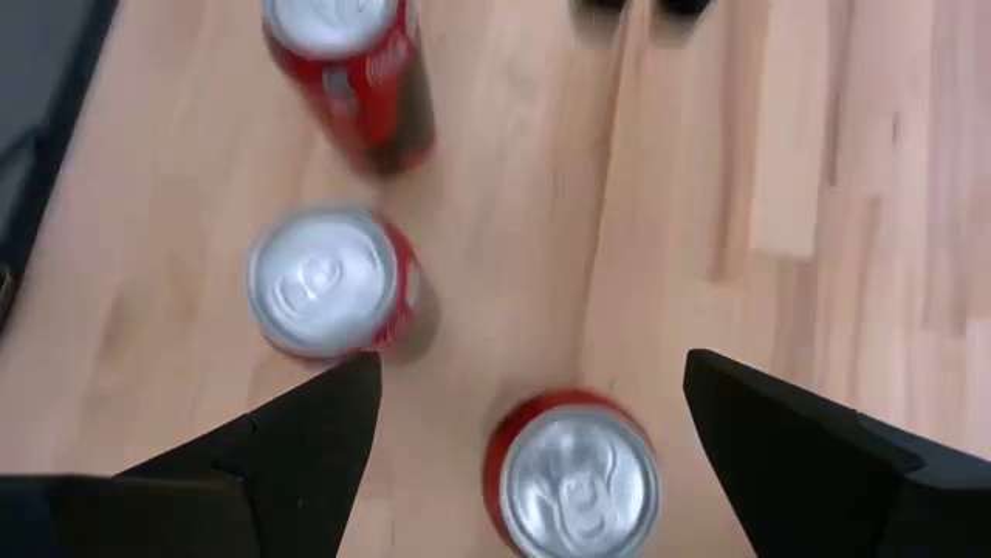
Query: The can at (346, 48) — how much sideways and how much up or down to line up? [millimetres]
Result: Left: 68 millimeters / up: 73 millimeters.
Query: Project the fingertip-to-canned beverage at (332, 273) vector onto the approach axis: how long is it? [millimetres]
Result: 74 millimeters.
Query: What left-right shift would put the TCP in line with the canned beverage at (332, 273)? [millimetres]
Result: Left: 68 millimeters.
